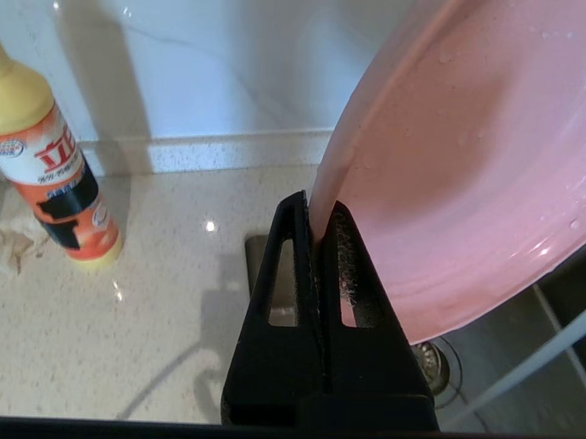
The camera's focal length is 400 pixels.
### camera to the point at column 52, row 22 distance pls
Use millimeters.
353 millimeters

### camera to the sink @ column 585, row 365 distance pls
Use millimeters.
582 millimeters

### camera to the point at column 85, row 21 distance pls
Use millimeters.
357 millimeters

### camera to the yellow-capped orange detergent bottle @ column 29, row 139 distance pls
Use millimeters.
268 millimeters

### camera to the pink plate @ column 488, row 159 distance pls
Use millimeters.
182 millimeters

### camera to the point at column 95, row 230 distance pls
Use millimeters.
358 millimeters

